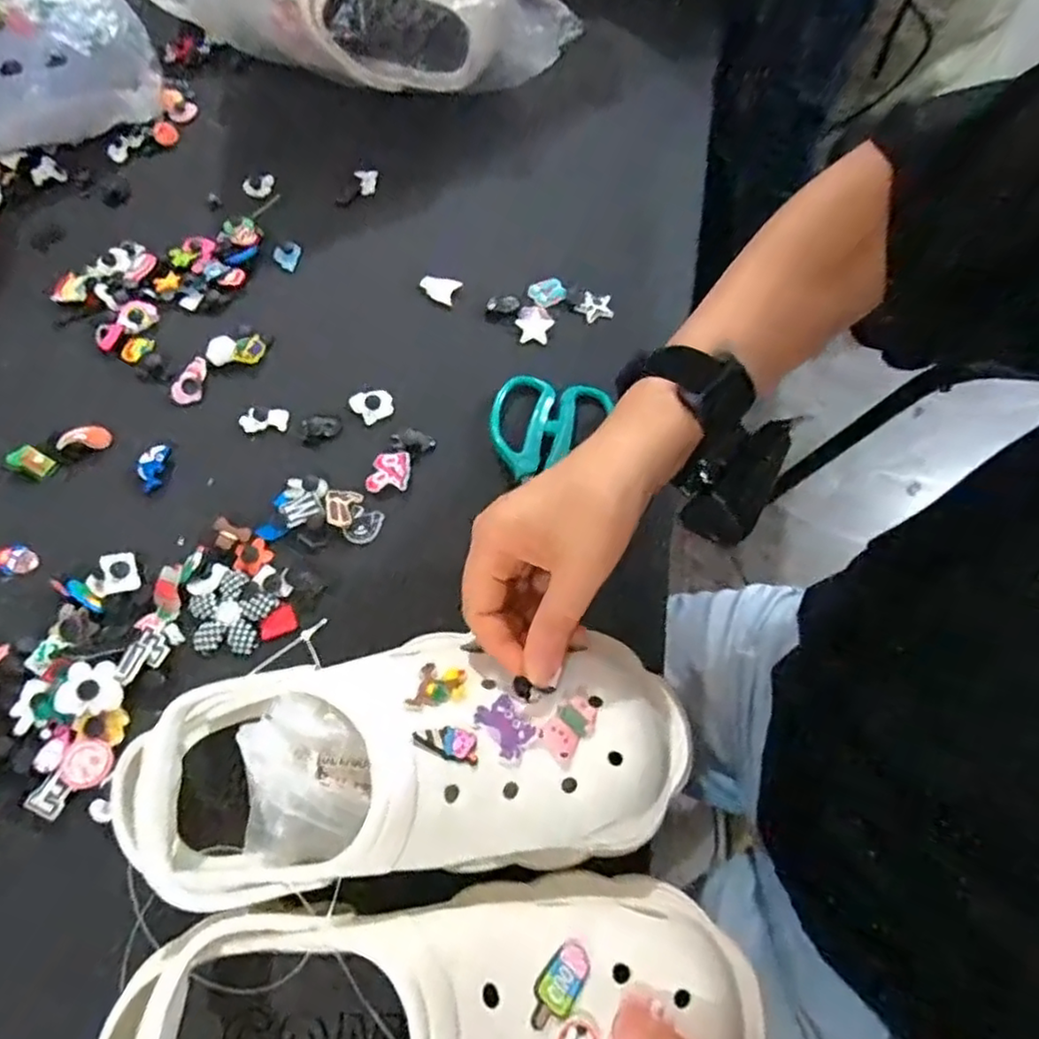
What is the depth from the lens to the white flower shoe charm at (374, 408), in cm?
47.1
